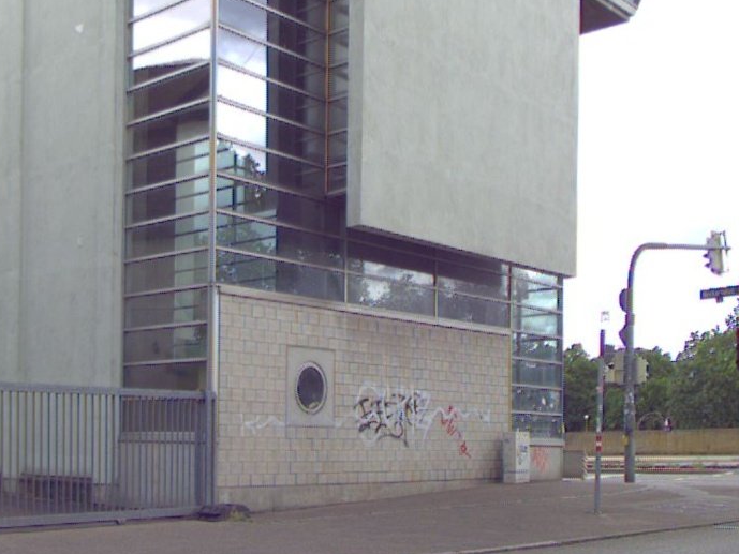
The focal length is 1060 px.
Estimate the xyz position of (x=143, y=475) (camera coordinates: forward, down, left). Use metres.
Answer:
(17.86, 3.29, 3.92)

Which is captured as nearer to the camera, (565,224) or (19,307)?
(19,307)

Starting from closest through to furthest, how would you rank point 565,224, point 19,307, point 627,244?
point 19,307
point 565,224
point 627,244

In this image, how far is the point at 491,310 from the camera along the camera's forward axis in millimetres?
24886

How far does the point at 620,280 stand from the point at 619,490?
8.64 metres

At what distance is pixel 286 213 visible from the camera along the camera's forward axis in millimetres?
20610

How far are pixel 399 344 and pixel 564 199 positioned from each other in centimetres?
595

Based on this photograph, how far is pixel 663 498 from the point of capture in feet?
62.1

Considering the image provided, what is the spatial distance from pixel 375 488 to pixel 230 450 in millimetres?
3787

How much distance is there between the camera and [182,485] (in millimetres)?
17156

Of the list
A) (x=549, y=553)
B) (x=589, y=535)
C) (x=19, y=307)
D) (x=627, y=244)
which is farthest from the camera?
(x=627, y=244)

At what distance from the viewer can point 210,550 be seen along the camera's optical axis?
11.9m

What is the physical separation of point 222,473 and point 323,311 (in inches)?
152

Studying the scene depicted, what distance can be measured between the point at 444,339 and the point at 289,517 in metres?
8.32

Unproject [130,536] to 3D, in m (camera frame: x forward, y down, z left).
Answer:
(12.83, 3.12, 3.00)

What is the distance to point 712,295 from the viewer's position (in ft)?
73.1

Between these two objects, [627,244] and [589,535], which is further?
[627,244]

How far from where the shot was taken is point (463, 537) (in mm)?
13732

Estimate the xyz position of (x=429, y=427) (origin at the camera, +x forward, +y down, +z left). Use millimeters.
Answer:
(22337, 3038, -1239)

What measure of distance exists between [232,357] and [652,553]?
820cm

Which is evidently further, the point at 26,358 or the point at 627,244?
the point at 627,244

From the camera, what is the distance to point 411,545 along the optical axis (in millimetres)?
12852

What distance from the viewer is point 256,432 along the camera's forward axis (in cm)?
1812
